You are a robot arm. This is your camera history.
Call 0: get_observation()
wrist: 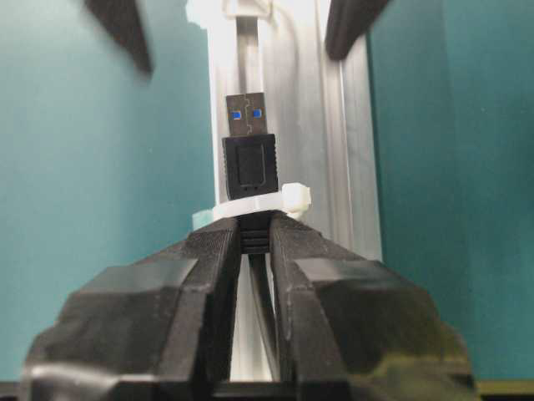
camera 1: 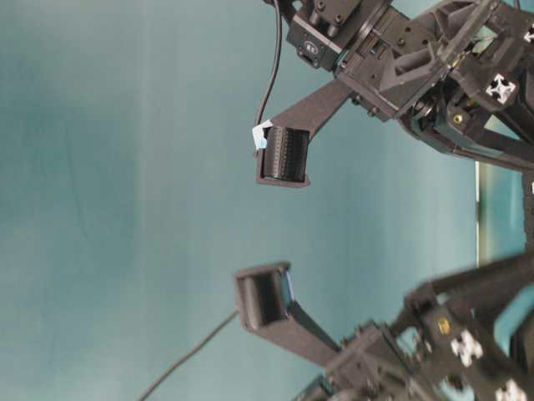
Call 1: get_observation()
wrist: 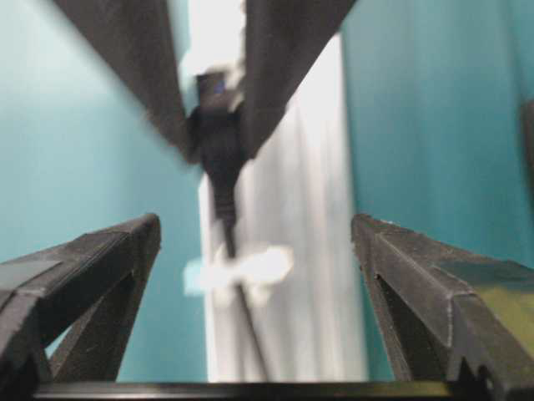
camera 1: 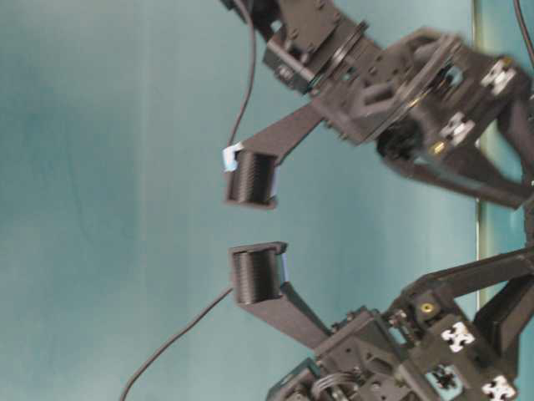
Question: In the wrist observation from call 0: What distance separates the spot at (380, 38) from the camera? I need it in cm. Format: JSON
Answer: {"answer_cm": 23.8}

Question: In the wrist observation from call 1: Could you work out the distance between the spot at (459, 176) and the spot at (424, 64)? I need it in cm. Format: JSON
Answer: {"answer_cm": 5.9}

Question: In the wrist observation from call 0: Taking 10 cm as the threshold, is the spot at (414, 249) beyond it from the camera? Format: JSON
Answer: {"answer": true}

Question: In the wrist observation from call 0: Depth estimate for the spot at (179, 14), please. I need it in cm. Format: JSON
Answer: {"answer_cm": 23.2}

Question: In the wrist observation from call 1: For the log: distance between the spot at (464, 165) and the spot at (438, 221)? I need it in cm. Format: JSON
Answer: {"answer_cm": 3.0}

